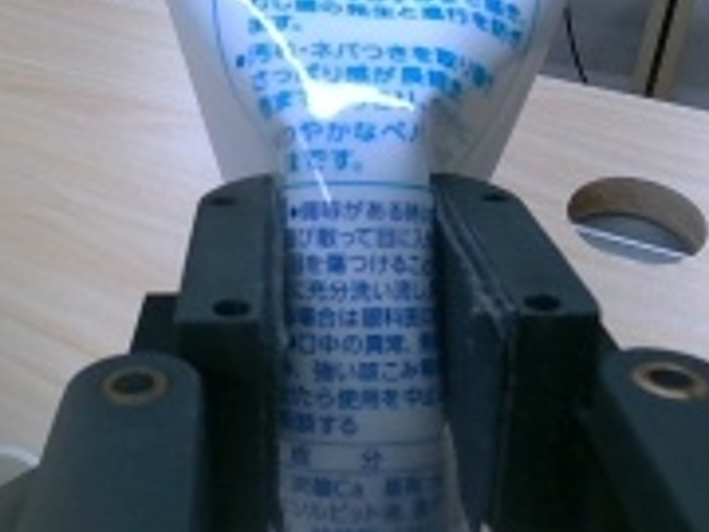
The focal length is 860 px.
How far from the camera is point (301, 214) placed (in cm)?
9.8

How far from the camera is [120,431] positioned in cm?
6.6

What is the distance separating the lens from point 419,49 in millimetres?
112

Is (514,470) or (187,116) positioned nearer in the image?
(514,470)

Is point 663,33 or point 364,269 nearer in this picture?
point 364,269

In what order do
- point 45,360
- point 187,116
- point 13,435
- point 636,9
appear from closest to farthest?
point 13,435 < point 45,360 < point 187,116 < point 636,9

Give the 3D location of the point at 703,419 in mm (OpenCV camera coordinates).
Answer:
(27, 12, 71)

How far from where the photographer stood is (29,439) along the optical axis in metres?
0.26

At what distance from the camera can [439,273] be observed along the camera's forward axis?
0.10 m

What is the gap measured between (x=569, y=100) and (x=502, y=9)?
11.11 inches

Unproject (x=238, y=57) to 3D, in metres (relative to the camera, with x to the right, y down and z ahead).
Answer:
(-0.016, -0.029, 0.115)

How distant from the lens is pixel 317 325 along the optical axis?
95 millimetres

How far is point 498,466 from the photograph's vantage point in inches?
3.26

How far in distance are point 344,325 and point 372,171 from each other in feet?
0.06

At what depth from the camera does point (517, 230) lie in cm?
9.3

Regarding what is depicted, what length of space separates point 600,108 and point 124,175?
21.1 cm

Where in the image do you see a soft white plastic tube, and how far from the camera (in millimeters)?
[364, 61], 109 millimeters

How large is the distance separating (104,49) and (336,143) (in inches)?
14.20
